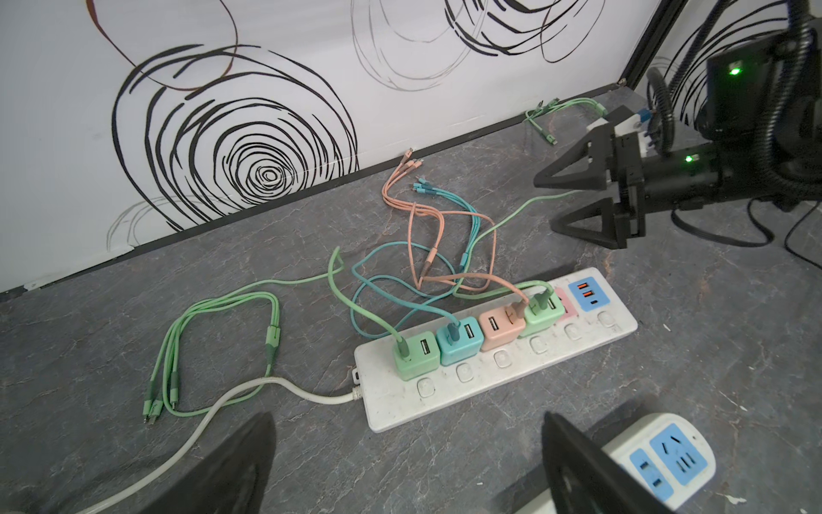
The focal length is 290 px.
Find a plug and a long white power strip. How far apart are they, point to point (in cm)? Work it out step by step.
Plug: at (460, 339), depth ≈ 25.9 cm
Long white power strip: at (398, 400), depth ≈ 27.7 cm
Gap in the image plane ≈ 8.2 cm
Depth gap = 27.7 - 25.9 = 1.8 cm
Total distance = √(gap in the image plane² + depth gap²) = √(8.2² + 1.8²) = 8.4 cm
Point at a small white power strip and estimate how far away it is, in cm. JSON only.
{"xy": [663, 452], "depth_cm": 25.1}
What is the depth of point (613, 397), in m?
0.301
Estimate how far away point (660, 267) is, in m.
0.378
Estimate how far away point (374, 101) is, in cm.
45.0
